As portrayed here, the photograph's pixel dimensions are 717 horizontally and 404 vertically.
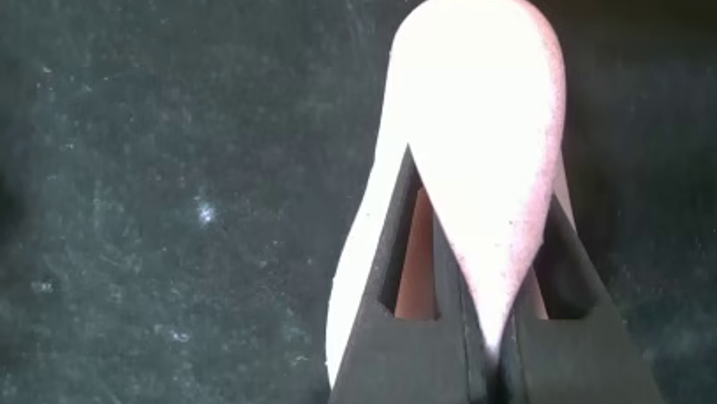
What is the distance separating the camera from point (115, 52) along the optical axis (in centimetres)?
13.3

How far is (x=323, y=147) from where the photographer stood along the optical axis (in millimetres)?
134

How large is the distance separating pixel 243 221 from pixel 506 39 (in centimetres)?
8.3

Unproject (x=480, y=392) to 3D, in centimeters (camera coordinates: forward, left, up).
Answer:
(7.7, -1.6, -2.5)

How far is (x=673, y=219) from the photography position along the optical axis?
0.13 m

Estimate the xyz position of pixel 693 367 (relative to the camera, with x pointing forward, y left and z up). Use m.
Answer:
(0.140, -0.085, -0.042)

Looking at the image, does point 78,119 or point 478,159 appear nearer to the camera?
point 478,159

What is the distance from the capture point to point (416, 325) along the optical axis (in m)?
0.08

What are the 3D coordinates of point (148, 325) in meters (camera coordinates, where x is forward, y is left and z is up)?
(0.155, 0.053, -0.031)

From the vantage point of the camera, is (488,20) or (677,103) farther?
(677,103)

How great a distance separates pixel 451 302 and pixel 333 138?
2.47 inches

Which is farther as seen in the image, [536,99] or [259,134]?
[259,134]

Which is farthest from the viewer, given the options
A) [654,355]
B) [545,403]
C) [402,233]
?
[654,355]

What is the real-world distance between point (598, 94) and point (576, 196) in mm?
24

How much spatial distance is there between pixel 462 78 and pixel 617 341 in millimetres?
42

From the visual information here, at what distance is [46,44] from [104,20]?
0.050ft

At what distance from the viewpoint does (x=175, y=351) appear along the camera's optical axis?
0.16m

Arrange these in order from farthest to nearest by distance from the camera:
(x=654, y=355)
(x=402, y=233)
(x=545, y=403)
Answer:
(x=654, y=355)
(x=402, y=233)
(x=545, y=403)

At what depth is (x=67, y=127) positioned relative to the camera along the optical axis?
0.461 ft

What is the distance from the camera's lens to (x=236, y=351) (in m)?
0.15

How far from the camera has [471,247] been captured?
7.9cm

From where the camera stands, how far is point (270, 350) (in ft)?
0.50

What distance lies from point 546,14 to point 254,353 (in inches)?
4.33
